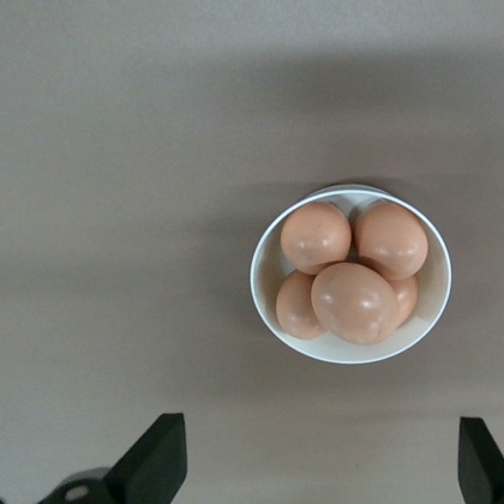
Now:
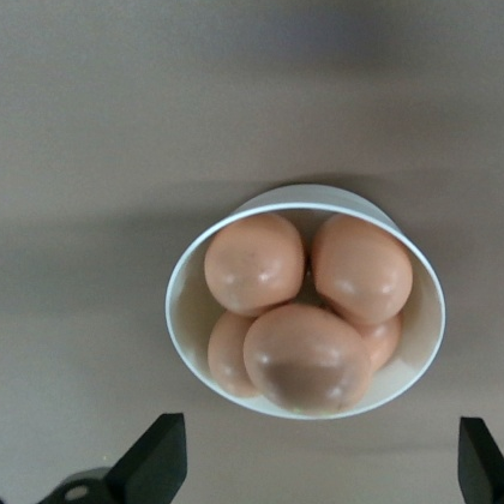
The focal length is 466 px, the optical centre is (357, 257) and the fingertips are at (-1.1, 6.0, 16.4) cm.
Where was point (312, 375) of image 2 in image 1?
[359, 310]
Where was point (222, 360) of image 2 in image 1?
[288, 310]
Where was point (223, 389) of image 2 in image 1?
[288, 334]
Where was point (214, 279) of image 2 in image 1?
[289, 245]
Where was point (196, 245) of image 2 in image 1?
[279, 220]
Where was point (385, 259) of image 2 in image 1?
[409, 232]
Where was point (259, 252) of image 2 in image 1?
[323, 224]
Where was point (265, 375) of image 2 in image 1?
[328, 309]
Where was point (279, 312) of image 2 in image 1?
[334, 266]
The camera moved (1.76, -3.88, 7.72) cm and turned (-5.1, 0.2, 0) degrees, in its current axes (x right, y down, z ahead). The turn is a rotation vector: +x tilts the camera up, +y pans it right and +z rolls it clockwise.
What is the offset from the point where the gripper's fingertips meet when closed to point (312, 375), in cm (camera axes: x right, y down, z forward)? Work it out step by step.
Same point in image 1: (359, 310)
Lens distortion: small
With the camera's turn undone = (359, 310) rotated by (5.1, -0.2, 0) degrees = (357, 268)
Shift in y = 268 − 375 = -107 px
Pixels from centre = 268 − 257 = 11 px
Depth = (focal length × move down − pixels from centre × move ahead) ÷ shift = (466 × (-3.88) − 11 × 7.72) ÷ (-107) = (-1808.08 − 84.92) ÷ (-107) = -1893 ÷ (-107) = 17.7 cm
Right of the camera = (x − centre x) × depth ÷ focal length = (312 − 357) × 17.7 ÷ 466 = -1.7 cm
Down from the camera = (y − centre y) × depth ÷ focal length = (375 − 257) × 17.7 ÷ 466 = 4.5 cm
From the fingertips = (right, down, depth) − fingertips = (-1.7, 4.5, 17.7) − (-1.1, 6.0, 16.4) = (-0.6, -1.5, 1.3) cm
Between the fingers? maybe
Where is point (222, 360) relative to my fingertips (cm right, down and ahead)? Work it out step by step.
Same point in image 1: (288, 310)
Lens distortion: small
With the camera's turn undone = (288, 310) rotated by (5.1, -0.2, 0) degrees = (287, 268)
Shift in y = 268 − 360 = -92 px
Pixels from centre = 268 − 257 = 11 px
Depth = (focal length × move down − pixels from centre × move ahead) ÷ shift = (466 × (-3.88) − 11 × 7.72) ÷ (-92) = (-1808.08 − 84.92) ÷ (-92) = -1893 ÷ (-92) = 20.6 cm
Right of the camera = (x − centre x) × depth ÷ focal length = (222 − 357) × 20.6 ÷ 466 = -6.0 cm
Down from the camera = (y − centre y) × depth ÷ focal length = (360 − 257) × 20.6 ÷ 466 = 4.6 cm
From the fingertips = (right, down, depth) − fingertips = (-6.0, 4.6, 20.6) − (-1.1, 6.0, 16.4) = (-4.9, -1.4, 4.2) cm
Between the fingers? no
